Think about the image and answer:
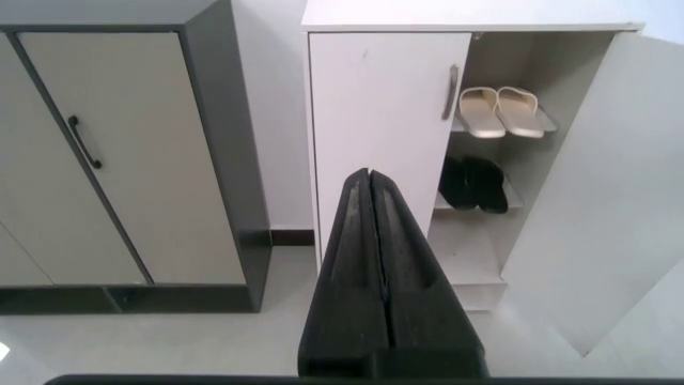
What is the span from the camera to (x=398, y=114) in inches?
22.96

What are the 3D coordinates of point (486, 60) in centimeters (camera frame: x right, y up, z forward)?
(32.4, 29.6, 77.7)

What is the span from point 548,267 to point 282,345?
25.34 inches

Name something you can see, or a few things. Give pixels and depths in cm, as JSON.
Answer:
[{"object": "black slippers", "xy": [477, 184], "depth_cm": 82.4}]

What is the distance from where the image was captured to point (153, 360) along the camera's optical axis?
2.904 ft

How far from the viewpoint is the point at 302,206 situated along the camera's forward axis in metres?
1.064

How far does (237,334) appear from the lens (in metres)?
0.931

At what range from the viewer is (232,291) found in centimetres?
90.2

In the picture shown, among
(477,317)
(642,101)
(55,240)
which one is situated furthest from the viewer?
(477,317)

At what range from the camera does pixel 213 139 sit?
619mm

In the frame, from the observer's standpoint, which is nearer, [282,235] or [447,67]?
[447,67]

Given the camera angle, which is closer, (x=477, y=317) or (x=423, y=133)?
(x=423, y=133)

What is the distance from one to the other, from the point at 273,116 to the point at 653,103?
711mm

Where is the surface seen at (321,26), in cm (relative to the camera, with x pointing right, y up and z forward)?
(-2.3, 23.5, 49.5)

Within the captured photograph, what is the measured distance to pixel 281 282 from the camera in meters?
1.036

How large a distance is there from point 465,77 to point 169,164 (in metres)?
0.644

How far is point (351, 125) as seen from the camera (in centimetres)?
59.5

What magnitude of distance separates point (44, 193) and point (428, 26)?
29.84 inches
